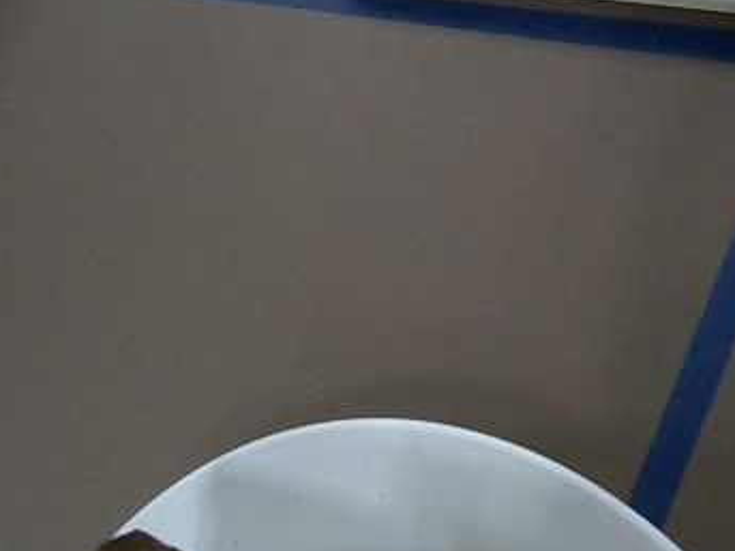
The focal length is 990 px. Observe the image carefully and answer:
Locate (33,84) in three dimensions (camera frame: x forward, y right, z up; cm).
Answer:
(42.3, -13.9, 8.0)

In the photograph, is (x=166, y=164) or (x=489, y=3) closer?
(x=489, y=3)

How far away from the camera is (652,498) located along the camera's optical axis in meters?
0.232

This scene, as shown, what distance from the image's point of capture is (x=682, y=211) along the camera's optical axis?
10.02 inches

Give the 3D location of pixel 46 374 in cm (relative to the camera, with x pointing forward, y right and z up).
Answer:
(35.4, -11.3, -3.5)

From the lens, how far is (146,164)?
36.8 centimetres

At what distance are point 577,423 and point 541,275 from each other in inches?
1.70

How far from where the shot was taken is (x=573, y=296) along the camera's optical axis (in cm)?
26.2

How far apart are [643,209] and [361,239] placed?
0.088 m

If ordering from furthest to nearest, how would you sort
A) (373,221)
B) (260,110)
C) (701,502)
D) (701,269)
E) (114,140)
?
(114,140) > (260,110) > (373,221) > (701,269) > (701,502)

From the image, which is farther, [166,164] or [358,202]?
[166,164]

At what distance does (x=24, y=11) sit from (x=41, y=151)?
3.23 inches

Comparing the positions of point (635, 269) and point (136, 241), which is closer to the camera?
point (635, 269)

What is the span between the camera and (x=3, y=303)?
38.0cm

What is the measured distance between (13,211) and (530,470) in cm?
26.4

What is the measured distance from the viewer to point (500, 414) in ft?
0.853

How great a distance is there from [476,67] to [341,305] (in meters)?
0.084

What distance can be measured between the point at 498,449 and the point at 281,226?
0.133m

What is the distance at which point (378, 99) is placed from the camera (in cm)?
32.2

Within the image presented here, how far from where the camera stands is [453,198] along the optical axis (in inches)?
11.54

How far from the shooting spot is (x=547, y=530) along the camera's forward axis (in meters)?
0.209

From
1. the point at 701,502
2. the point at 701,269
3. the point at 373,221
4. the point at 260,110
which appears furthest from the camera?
the point at 260,110

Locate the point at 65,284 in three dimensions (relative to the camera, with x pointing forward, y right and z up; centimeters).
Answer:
(36.6, -11.0, -0.3)
